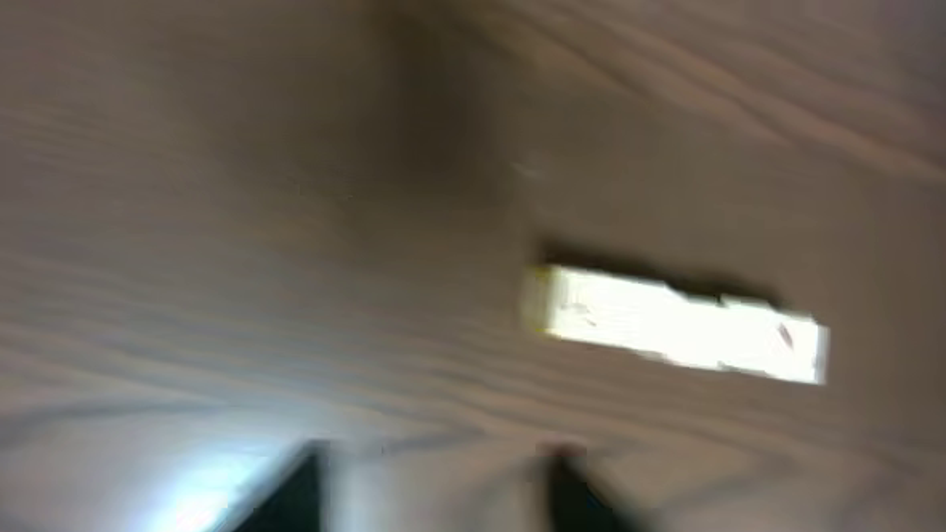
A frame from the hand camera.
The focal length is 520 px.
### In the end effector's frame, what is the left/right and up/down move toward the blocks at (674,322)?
Right 0.112 m / down 0.051 m

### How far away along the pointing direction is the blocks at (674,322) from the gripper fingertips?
0.140 m

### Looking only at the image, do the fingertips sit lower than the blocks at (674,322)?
Yes

